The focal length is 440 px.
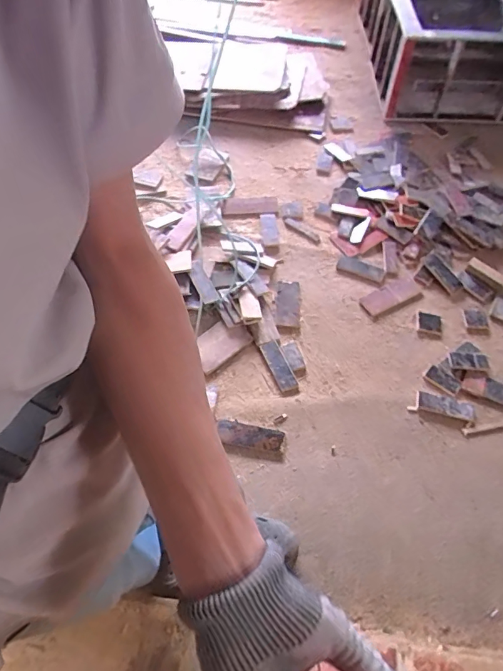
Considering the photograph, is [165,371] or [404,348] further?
[404,348]

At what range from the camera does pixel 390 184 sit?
5.977 feet

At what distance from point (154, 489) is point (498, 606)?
1.236 m

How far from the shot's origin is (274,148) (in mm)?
2022

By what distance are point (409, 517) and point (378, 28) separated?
81.68 inches

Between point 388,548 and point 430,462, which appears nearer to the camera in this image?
point 388,548

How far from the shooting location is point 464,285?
64.66 inches

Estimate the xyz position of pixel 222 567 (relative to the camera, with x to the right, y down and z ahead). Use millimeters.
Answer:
(-19, 148, 282)

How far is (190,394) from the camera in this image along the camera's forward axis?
0.310 metres

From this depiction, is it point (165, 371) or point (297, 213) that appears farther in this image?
point (297, 213)

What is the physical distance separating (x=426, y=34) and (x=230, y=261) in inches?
43.80

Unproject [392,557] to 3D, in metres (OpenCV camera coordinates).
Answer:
(0.386, 0.606, 1.206)

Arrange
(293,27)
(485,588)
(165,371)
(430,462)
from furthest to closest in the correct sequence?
(293,27) → (430,462) → (485,588) → (165,371)

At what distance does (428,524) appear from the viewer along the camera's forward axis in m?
1.250

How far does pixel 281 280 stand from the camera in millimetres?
1730

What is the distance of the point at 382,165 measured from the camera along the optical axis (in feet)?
6.161

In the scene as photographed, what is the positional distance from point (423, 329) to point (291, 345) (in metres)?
0.487

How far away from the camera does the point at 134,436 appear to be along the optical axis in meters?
0.308

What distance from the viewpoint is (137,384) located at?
0.306m

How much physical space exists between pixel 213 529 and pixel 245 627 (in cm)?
6.0

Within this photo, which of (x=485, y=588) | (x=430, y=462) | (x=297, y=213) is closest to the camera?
(x=485, y=588)

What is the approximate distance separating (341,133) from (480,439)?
54.85 inches

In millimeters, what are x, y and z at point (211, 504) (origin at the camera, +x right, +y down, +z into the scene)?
(-27, 112, 291)
